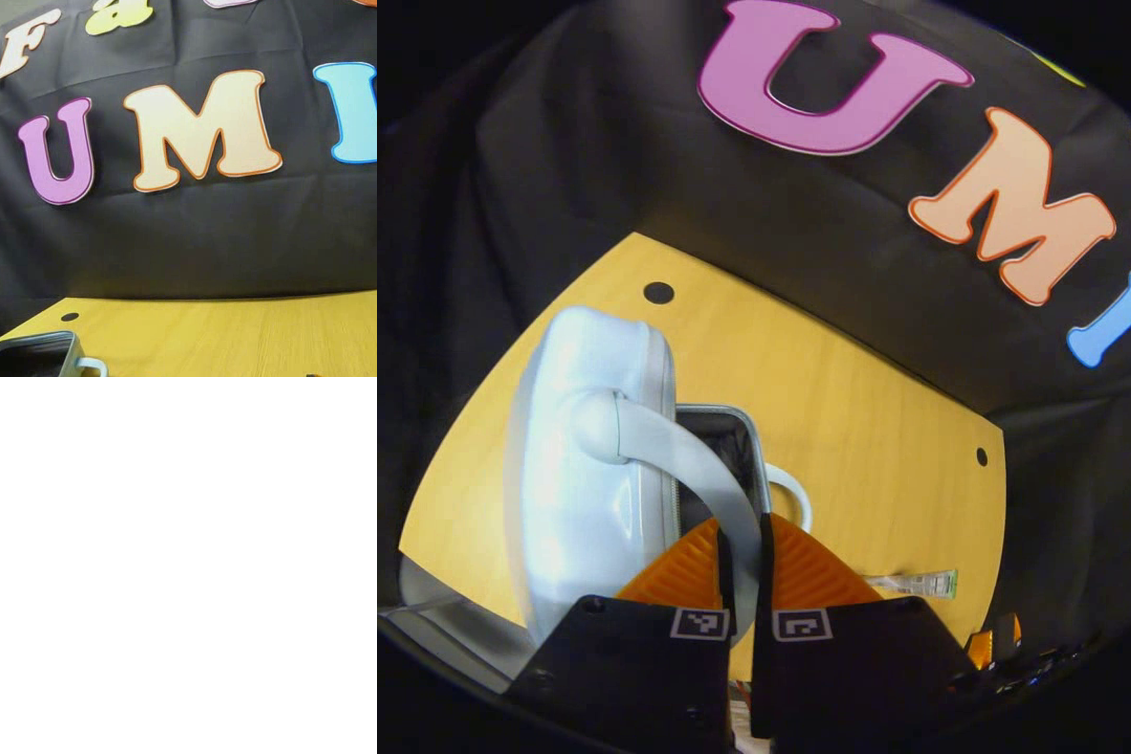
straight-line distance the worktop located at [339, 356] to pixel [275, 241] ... 355 millimeters
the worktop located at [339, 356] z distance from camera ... 418 millimeters
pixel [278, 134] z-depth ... 714 millimeters
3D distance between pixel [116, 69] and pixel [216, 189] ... 516 millimeters
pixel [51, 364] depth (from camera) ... 491 millimeters
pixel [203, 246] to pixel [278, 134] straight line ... 371 millimeters
